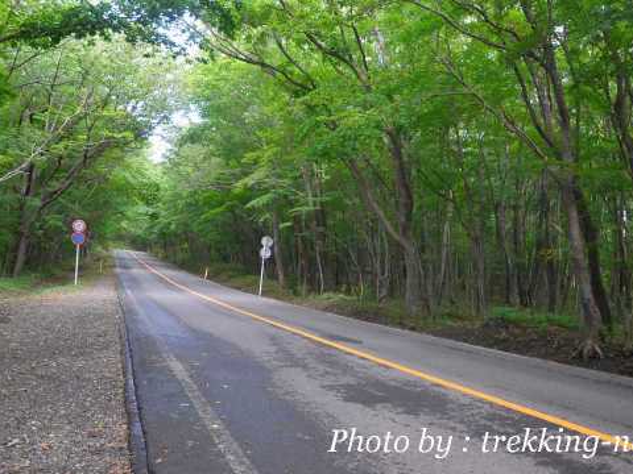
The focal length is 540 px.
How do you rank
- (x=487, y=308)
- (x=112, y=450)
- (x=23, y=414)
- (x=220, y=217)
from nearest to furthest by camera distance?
1. (x=112, y=450)
2. (x=23, y=414)
3. (x=487, y=308)
4. (x=220, y=217)

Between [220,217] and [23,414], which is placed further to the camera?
[220,217]

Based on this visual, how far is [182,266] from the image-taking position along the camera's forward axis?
61000mm

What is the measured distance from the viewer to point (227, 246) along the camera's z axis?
158ft

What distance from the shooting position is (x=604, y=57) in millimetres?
8905

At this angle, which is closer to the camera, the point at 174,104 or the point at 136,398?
the point at 136,398

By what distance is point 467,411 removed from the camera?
210 inches

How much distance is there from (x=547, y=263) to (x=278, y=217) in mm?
13707

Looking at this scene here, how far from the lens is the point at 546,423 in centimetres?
496

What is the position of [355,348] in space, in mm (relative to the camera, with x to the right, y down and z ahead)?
(682, 1942, 9411)

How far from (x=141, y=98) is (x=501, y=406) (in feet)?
68.1

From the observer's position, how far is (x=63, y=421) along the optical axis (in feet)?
15.9

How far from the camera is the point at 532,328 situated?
36.5ft

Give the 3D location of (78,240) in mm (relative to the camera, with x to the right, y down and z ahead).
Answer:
(-9708, 134, 22484)

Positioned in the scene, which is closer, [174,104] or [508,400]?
[508,400]

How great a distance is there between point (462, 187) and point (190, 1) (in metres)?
12.9

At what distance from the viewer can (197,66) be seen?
2306cm

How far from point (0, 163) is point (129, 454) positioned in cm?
1794

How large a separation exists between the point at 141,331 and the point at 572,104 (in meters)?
10.6

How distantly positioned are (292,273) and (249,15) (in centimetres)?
2574

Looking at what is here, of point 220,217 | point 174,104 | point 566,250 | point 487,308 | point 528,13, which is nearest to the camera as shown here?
point 528,13

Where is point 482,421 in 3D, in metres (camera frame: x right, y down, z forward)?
(1.54, 1.72, 4.98)

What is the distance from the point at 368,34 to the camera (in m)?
15.2
